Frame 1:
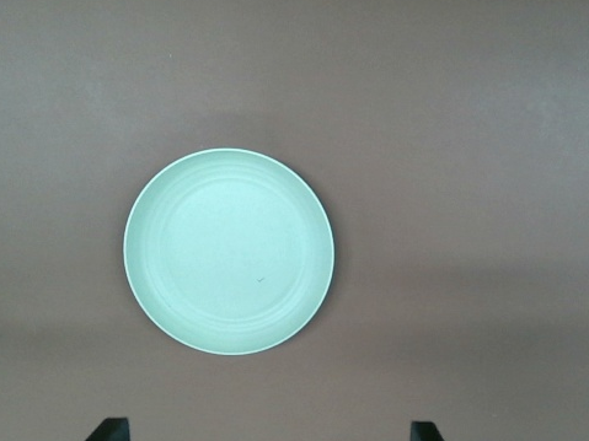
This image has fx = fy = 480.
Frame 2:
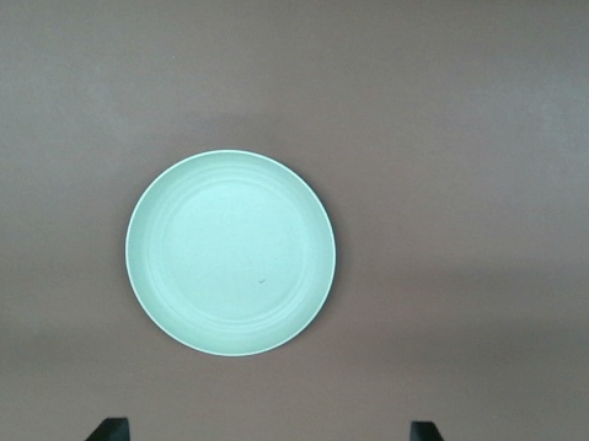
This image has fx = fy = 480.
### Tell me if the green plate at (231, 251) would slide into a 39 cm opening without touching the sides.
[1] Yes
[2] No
1

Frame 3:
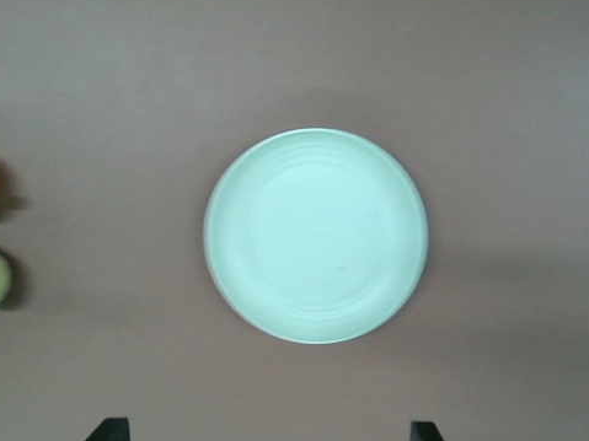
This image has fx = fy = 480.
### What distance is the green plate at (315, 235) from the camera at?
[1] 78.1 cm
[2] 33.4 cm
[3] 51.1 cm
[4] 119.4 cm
3

